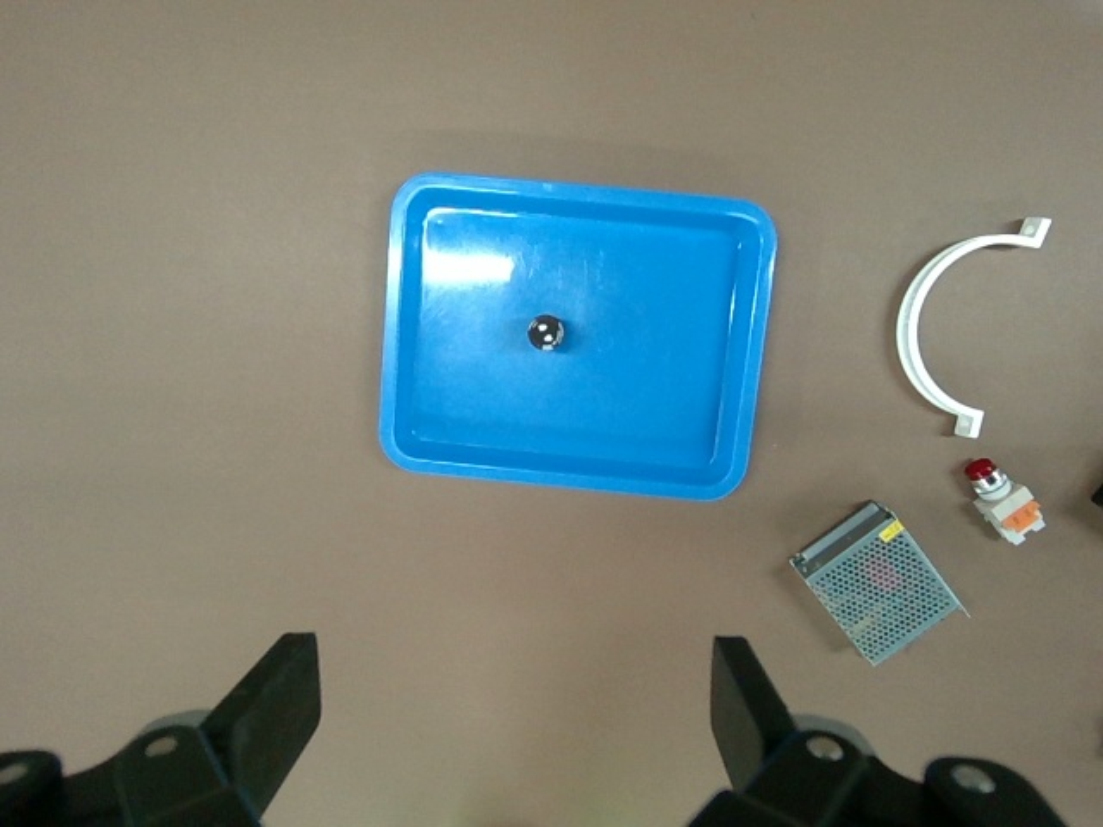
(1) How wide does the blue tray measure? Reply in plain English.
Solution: It measures about 331 millimetres.
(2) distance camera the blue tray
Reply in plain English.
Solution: 607 millimetres or so.
